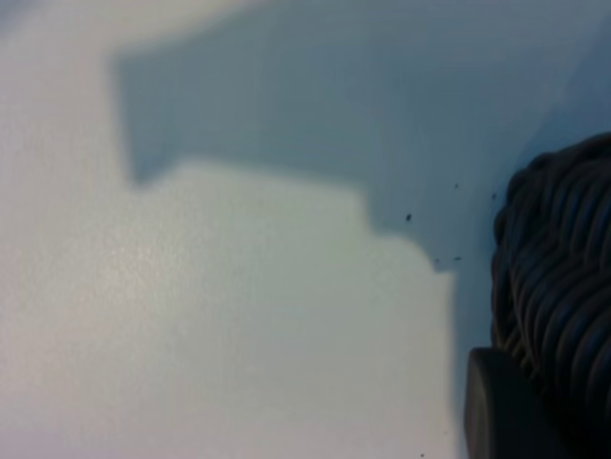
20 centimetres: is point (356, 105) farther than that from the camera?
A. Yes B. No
B. No
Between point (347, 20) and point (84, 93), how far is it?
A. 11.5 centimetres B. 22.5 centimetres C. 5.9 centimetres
C. 5.9 centimetres
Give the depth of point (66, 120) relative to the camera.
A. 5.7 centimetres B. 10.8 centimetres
B. 10.8 centimetres
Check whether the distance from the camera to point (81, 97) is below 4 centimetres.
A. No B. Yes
A. No
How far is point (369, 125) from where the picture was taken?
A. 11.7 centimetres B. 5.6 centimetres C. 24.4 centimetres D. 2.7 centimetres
A. 11.7 centimetres
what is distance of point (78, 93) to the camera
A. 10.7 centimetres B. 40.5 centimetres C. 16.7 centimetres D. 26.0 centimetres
A. 10.7 centimetres
